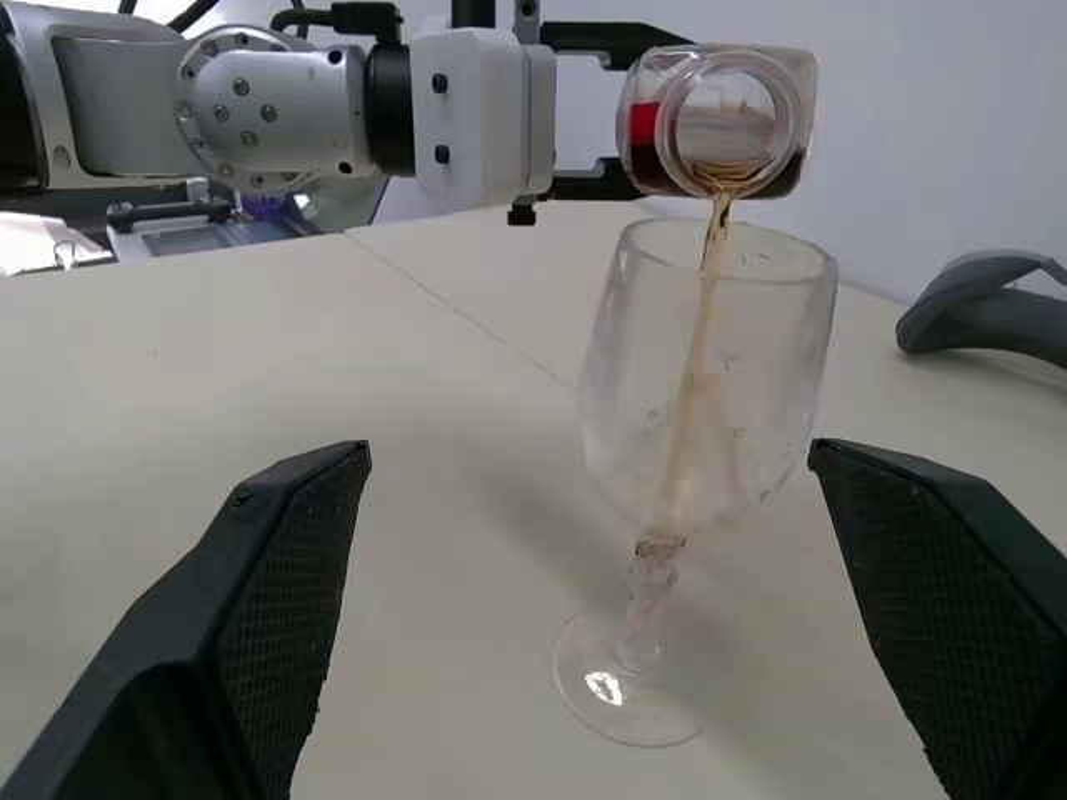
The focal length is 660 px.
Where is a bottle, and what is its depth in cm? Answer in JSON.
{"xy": [717, 117], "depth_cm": 17.2}
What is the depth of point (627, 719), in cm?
24.6
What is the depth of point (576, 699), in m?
0.25
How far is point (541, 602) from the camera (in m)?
0.29
